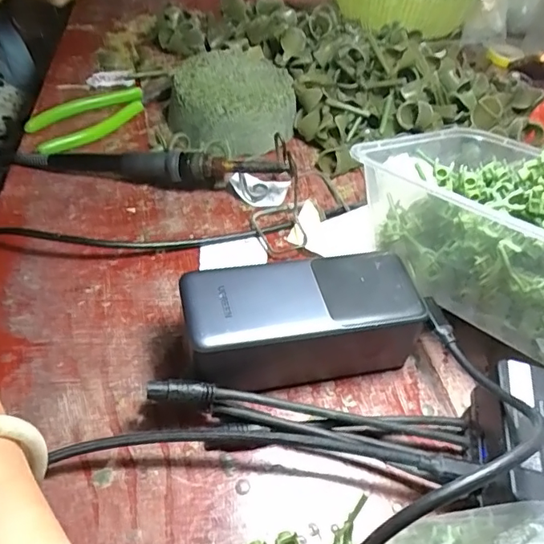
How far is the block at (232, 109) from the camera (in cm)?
44.6
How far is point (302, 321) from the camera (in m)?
0.269
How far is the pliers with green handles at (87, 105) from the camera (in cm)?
44.8
